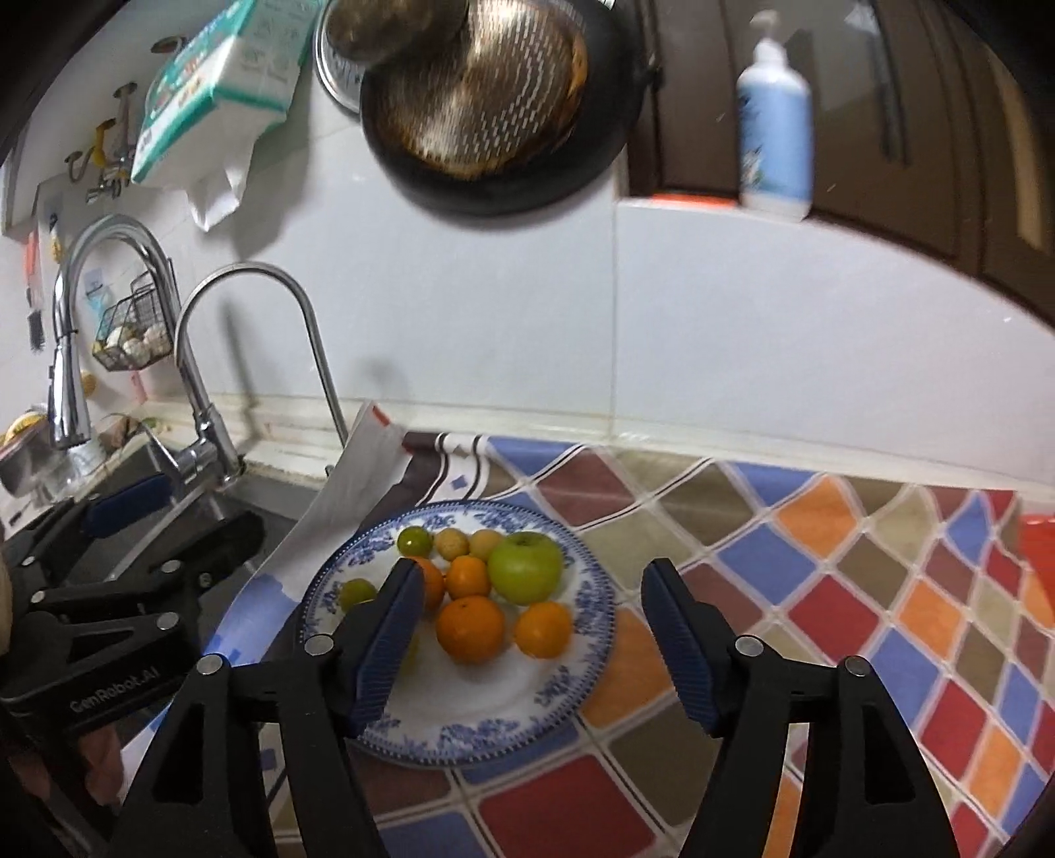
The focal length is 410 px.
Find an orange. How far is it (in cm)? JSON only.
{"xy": [470, 627], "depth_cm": 21.7}
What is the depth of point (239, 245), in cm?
35.9
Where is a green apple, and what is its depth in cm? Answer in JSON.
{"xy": [525, 564], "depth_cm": 24.6}
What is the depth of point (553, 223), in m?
0.279
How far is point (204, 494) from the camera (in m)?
0.427
